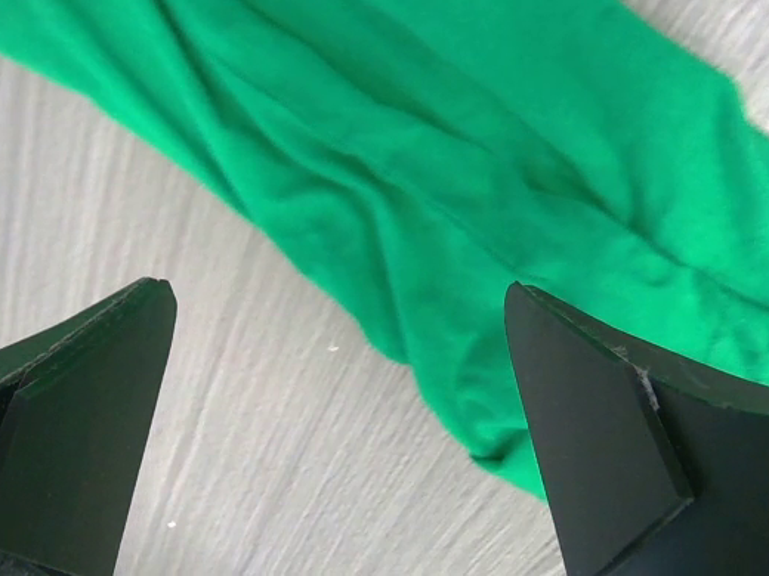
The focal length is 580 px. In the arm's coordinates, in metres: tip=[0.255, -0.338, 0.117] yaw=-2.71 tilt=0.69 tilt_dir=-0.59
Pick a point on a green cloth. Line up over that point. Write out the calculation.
Green cloth: at (444, 118)
Spot straight below the gripper: (419, 219)
Gap right in the image ≈ 0.004 m
Gap up in the image ≈ 0.035 m
Image right, in the arm's axes = (cos(yaw), sin(yaw)) = (cos(-2.71), sin(-2.71)) = (-0.908, -0.418)
Image up, in the arm's axes = (-sin(yaw), cos(yaw)) = (0.418, -0.908)
Move = gap right × image right + gap up × image up = 0.004 × (-0.908, -0.418) + 0.035 × (0.418, -0.908) = (0.011, -0.033) m
Target = tip + move = (0.255, -0.338) + (0.011, -0.033) = (0.266, -0.371) m
Distance to move = √(0.011² + (-0.033)²) = 0.035 m
Lined up already (within 0.02 m)? 0.035 ≥ 0.02, so no
